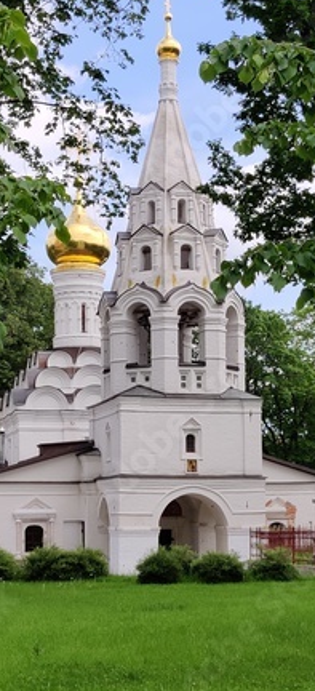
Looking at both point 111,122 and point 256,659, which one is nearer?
point 256,659

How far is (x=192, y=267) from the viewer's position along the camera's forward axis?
33.7 meters

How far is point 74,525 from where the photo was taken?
119ft

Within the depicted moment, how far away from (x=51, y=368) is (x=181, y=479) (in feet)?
40.8

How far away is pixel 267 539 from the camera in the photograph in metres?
33.0

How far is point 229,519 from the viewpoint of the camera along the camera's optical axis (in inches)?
1284

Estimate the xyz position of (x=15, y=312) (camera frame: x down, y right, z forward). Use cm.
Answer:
(-149, -668, 4858)

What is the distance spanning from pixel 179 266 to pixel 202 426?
17.2 feet

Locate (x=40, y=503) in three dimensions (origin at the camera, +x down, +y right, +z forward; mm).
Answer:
(5568, -4117, 36003)

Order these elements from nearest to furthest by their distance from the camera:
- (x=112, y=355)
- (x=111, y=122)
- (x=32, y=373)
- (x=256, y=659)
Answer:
(x=256, y=659) → (x=111, y=122) → (x=112, y=355) → (x=32, y=373)

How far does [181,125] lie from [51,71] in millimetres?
17899

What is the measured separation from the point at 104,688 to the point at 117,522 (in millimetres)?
22934

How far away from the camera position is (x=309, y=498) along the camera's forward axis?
37.7m

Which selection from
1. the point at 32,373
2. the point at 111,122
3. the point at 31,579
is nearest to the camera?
the point at 111,122

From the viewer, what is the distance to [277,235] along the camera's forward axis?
17.6 m

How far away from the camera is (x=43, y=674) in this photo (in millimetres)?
9922

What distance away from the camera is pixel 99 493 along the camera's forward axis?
35.1 meters

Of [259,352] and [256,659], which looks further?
[259,352]

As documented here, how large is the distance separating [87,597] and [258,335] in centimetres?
2926

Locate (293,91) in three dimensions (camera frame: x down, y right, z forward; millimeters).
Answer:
(-1445, 780, 6049)

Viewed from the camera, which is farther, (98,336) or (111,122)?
(98,336)

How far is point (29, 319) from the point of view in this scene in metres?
50.3

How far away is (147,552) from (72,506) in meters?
5.75
